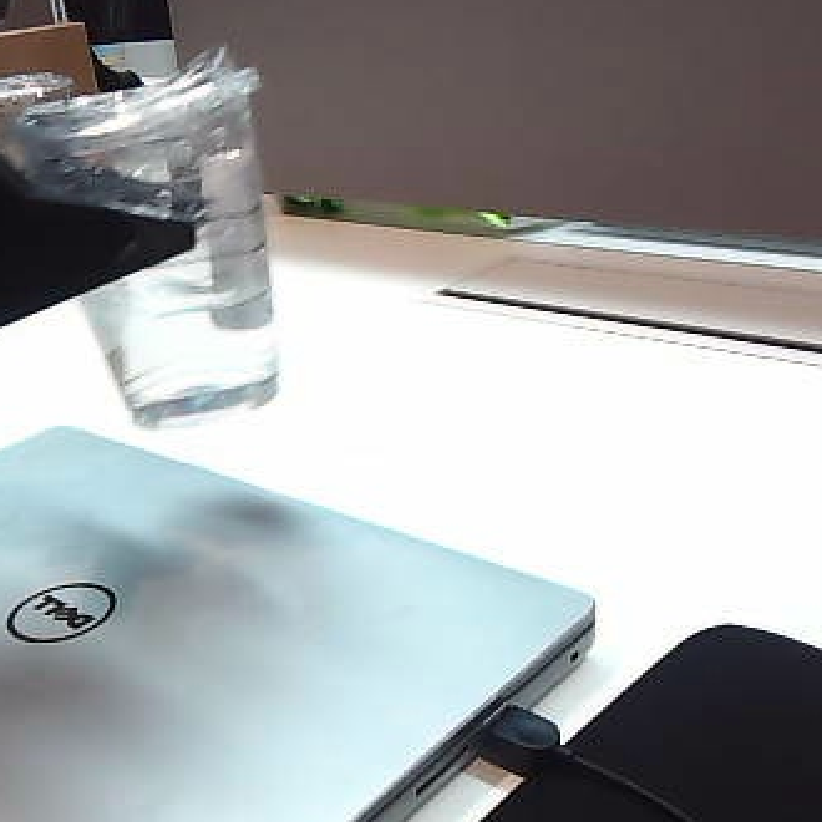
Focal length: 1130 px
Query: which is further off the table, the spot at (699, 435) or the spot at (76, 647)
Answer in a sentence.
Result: The spot at (76, 647) is higher.
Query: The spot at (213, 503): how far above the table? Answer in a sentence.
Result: It's 2.1 cm up.
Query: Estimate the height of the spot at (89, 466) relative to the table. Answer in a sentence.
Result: It's 2.0 cm up.
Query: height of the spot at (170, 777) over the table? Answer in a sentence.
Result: It's 2.1 cm up.
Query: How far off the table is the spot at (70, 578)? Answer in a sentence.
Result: It's 2.1 cm up.
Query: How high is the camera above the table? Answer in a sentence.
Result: The camera is at 23.6 cm.
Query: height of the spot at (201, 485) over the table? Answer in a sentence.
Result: It's 2.1 cm up.
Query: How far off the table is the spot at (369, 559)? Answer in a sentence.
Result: Its height is 2.2 cm.
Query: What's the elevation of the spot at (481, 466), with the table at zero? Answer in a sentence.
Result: It's 0.0 cm up.
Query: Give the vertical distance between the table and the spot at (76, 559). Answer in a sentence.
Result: It's 2.2 cm up.
